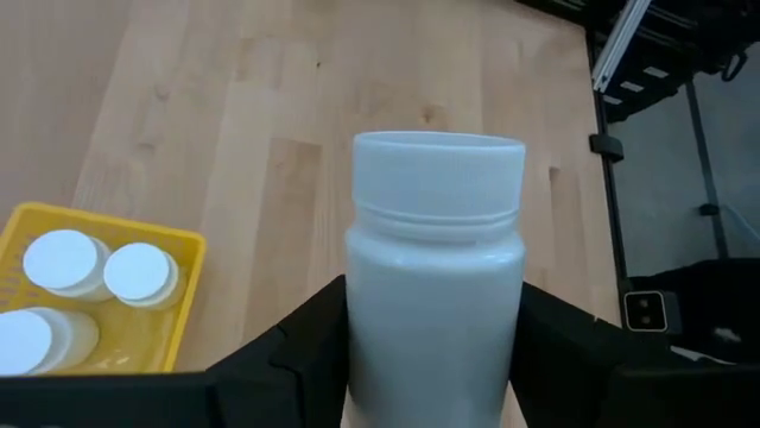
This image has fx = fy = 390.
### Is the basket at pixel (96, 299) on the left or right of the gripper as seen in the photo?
Pretty sure it's left.

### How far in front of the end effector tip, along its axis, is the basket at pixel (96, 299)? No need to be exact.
14 cm more.

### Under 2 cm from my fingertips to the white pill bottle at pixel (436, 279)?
no

